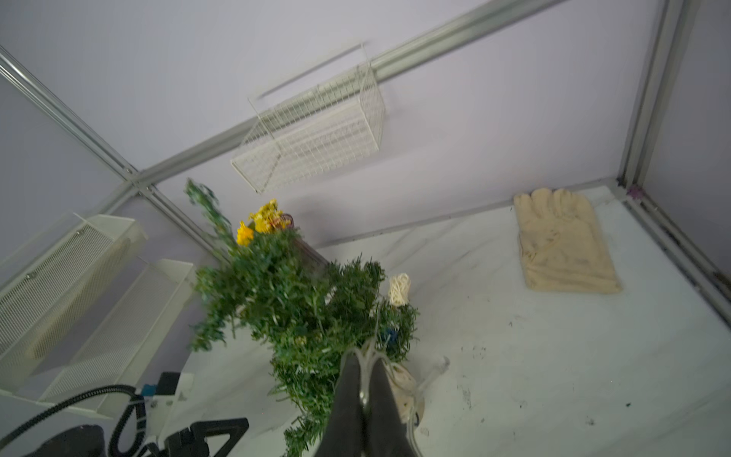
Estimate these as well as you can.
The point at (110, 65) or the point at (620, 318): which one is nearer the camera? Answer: The point at (620, 318)
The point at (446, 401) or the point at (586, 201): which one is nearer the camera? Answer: The point at (446, 401)
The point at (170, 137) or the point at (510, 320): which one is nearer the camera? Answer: The point at (510, 320)
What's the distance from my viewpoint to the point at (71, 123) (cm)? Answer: Approx. 62.8 centimeters
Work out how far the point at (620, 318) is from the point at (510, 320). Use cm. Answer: Approx. 15.1 centimeters
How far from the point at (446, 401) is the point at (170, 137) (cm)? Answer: Approx. 81.2 centimeters
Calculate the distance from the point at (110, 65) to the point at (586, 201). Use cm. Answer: Approx. 103.4 centimeters
